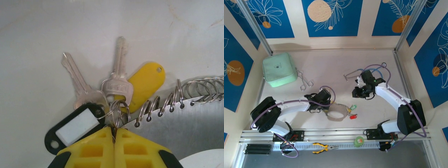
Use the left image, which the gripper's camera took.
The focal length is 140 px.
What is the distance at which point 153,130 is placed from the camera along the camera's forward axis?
0.115 m

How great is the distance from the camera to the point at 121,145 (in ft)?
0.227

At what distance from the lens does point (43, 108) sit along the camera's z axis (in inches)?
3.96

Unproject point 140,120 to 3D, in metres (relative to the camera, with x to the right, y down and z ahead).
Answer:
(0.023, 0.029, 0.111)

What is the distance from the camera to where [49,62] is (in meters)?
0.100

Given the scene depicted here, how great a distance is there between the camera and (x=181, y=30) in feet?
0.393

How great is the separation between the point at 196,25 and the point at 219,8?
0.029 metres

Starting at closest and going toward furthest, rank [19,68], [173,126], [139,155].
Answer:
[139,155] < [19,68] < [173,126]

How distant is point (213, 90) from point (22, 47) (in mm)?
162

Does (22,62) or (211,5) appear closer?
(22,62)

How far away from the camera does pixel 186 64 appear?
0.401ft

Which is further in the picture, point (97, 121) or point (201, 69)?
point (201, 69)

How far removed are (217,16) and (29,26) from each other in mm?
158

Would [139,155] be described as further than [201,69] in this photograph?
No

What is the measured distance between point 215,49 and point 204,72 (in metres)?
0.023

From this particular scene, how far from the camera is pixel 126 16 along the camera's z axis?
4.31 inches

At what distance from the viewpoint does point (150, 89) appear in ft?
0.371

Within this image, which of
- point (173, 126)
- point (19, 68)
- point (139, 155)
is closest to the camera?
point (139, 155)

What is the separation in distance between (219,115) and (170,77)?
2.35 inches

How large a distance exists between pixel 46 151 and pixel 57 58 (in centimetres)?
6.9

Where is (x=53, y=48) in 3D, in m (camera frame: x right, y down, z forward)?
(-0.042, -0.025, 0.100)

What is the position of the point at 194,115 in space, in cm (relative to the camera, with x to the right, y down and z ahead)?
(7.2, 2.8, 12.1)

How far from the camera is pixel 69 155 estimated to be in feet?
0.205
